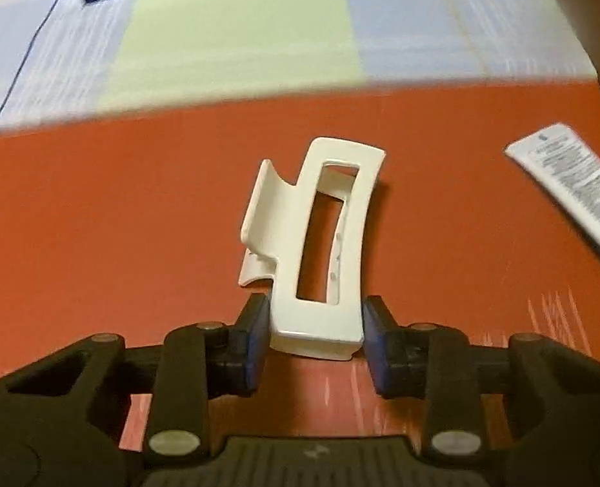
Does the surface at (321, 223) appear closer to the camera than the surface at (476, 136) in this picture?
yes
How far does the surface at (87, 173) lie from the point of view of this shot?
0.224 m.
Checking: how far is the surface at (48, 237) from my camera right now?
The camera is 0.207 m from the surface at (48, 237).
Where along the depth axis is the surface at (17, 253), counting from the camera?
That's 0.203 m.
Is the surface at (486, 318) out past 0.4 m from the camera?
no
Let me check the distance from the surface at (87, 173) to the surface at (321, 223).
Looks like 0.122 m.
